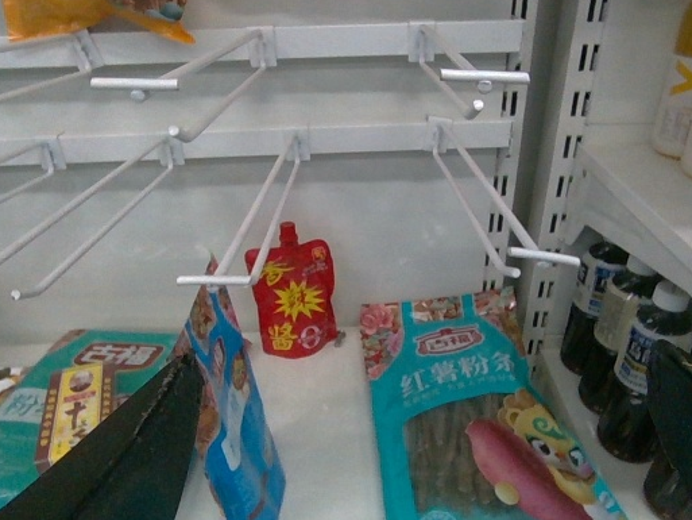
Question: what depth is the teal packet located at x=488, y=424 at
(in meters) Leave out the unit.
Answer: 0.503

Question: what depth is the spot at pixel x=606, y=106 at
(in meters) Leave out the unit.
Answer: 0.583

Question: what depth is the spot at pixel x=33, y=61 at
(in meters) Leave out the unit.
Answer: 0.524

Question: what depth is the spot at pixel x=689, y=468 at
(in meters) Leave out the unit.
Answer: 0.087

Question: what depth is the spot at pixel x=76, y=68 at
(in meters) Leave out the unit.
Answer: 0.545

